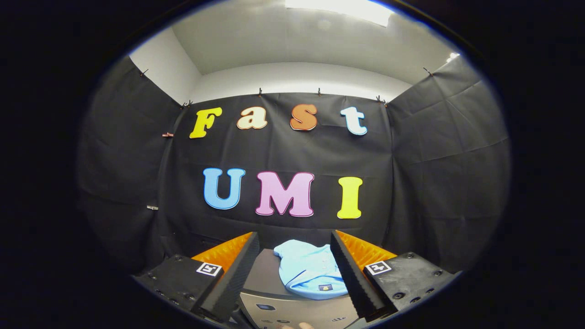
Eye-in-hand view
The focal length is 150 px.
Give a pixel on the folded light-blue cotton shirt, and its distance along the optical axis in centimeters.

(308,269), 31.9 centimeters

